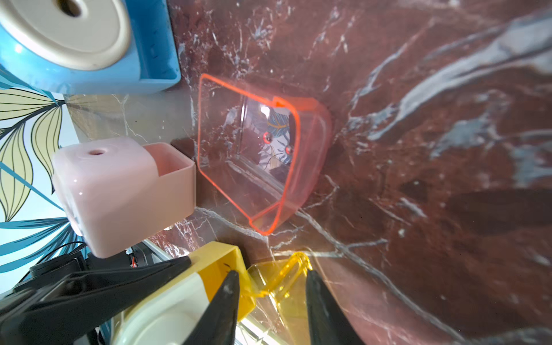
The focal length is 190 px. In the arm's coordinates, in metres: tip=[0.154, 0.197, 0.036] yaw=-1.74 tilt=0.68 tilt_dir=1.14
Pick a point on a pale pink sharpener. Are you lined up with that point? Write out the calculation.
Pale pink sharpener: at (125, 186)
Where the gripper would land, going straight down: (303, 246)
Error right in the picture ≈ -0.099 m
Error up in the picture ≈ 0.030 m
Picture right, in the arm's axes = (cos(yaw), sin(yaw)) = (cos(-1.74), sin(-1.74)) = (-0.168, -0.986)
Picture up, in the arm's axes = (-sin(yaw), cos(yaw)) = (0.986, -0.168)
Move = error right · picture right + error up · picture up = -0.099 · (-0.168, -0.986) + 0.030 · (0.986, -0.168) = (0.046, 0.093) m
Goal = tip + move = (0.154, 0.197) + (0.046, 0.093) = (0.200, 0.290) m
Length of the move = √(0.046² + 0.093²) = 0.104 m
Lined up (within 0.02 m)? 0.104 ≥ 0.02, so no
